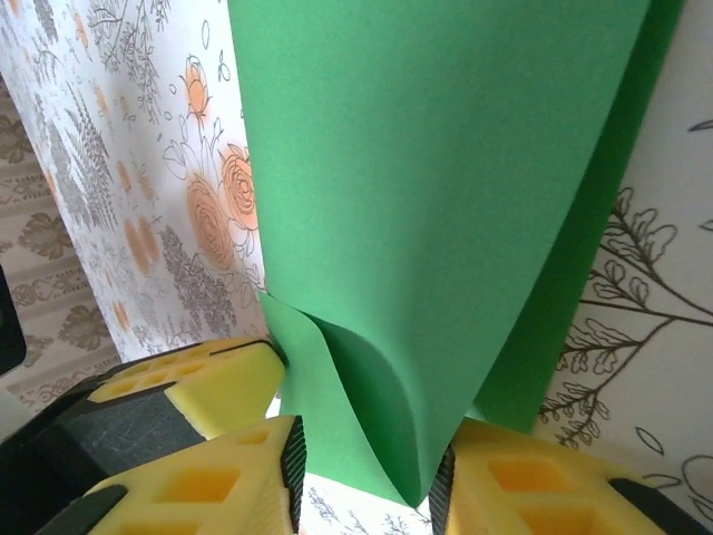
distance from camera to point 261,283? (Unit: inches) 6.3 inches
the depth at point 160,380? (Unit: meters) 0.148 meters
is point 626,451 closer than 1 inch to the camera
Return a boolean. false
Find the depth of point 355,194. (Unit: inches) 3.8 inches
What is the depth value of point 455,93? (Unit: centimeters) 7.0 centimeters
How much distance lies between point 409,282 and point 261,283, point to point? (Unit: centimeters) 8.3 centimeters
